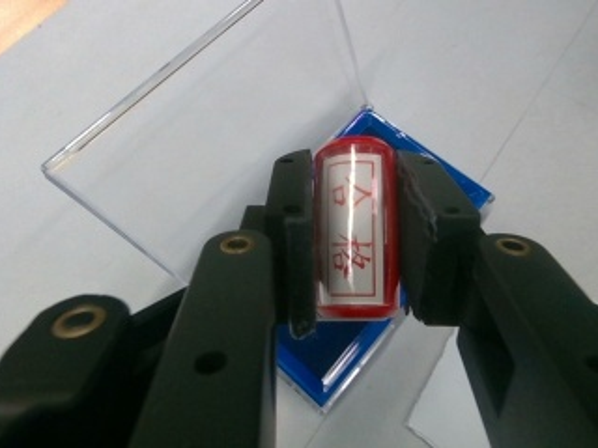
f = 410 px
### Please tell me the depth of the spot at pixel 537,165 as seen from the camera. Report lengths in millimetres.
~222 mm

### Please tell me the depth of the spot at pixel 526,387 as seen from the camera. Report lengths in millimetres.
~58 mm

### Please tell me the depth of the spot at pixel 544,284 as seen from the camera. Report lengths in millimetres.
~66 mm

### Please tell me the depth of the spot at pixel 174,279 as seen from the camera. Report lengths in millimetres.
~214 mm

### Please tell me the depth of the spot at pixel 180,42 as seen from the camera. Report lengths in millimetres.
~271 mm

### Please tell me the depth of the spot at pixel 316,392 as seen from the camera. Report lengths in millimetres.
~174 mm

